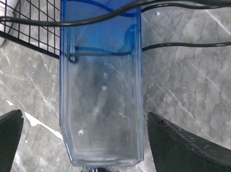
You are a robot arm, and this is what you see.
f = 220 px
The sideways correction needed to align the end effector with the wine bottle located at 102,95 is 1.2 centimeters to the right.
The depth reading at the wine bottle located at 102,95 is 15.3 centimeters.
